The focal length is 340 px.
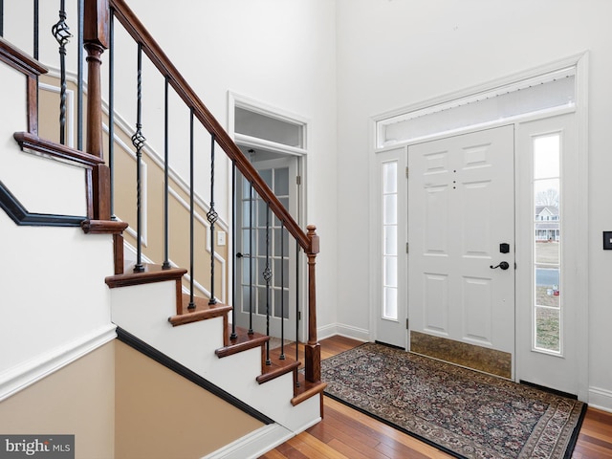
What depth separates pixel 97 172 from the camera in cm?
115

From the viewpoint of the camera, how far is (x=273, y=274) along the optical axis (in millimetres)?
3984

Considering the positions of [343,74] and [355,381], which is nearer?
[355,381]

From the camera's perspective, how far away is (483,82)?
2.89 meters

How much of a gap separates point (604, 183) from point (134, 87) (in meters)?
3.36

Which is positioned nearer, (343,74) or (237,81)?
(237,81)

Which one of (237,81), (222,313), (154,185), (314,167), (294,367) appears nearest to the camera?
(222,313)

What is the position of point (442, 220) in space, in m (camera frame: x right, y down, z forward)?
(1.26, -0.08, 3.17)

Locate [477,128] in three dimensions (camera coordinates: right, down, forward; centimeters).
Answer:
(147, -87, 293)

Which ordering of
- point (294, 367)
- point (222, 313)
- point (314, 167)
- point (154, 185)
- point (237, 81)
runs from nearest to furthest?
point (222, 313)
point (294, 367)
point (154, 185)
point (237, 81)
point (314, 167)

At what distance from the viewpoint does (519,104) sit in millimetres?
2785

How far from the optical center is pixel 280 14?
11.2ft

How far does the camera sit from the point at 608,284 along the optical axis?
233 centimetres

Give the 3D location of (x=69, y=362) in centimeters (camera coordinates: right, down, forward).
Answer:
(-72, 41, 105)

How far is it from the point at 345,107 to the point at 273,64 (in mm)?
985

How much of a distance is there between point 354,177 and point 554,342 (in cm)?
232

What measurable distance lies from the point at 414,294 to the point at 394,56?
2404 millimetres

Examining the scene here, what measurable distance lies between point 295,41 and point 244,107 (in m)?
1.02

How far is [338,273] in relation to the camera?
400cm

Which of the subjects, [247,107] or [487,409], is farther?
[247,107]

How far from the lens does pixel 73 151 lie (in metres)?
1.02

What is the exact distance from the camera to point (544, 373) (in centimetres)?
259

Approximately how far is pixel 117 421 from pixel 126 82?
2149 millimetres
